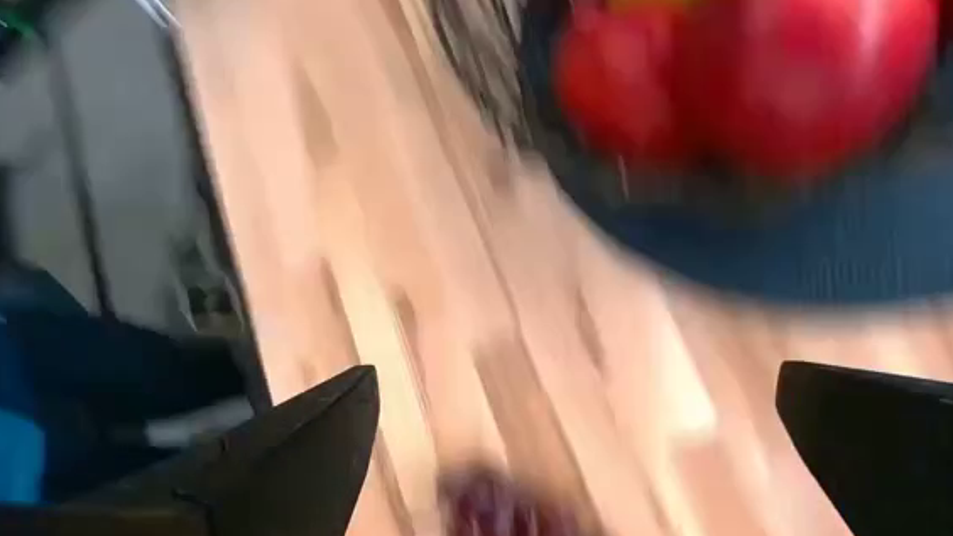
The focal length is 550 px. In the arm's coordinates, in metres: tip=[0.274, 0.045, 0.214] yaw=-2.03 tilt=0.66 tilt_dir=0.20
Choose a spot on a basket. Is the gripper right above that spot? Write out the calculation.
Basket: at (825, 259)
Where the gripper would land: (717, 377)
Error right in the picture: about 0.058 m
Error up in the picture: about 0.062 m
Picture right, in the arm's axes = (cos(yaw), sin(yaw)) = (cos(-2.03), sin(-2.03)) = (-0.443, -0.896)
Picture up, in the arm's axes = (-sin(yaw), cos(yaw)) = (0.896, -0.443)
Move = error right * picture right + error up * picture up = 0.058 * (-0.443, -0.896) + 0.062 * (0.896, -0.443) = (0.030, -0.079) m
Goal = tip + move = (0.274, 0.045) + (0.030, -0.079) = (0.304, -0.034) m
Length of the move = sqrt(0.030^2 + (-0.079)^2) = 0.085 m
Lined up (within 0.02 m)? 0.085 >= 0.02, so no
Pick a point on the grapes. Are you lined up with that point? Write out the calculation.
Grapes: at (521, 528)
Where the gripper would land: (717, 377)
Error right in the picture: about -0.114 m
Error up in the picture: about -0.090 m
Picture right, in the arm's axes = (cos(yaw), sin(yaw)) = (cos(-2.03), sin(-2.03)) = (-0.443, -0.896)
Picture up, in the arm's axes = (-sin(yaw), cos(yaw)) = (0.896, -0.443)
Move = error right * picture right + error up * picture up = -0.114 * (-0.443, -0.896) + (-0.090) * (0.896, -0.443) = (-0.030, 0.142) m
Goal = tip + move = (0.274, 0.045) + (-0.030, 0.142) = (0.244, 0.187) m
Length of the move = sqrt((-0.030)^2 + 0.142^2) = 0.145 m
Lined up (within 0.02 m)? 0.145 >= 0.02, so no
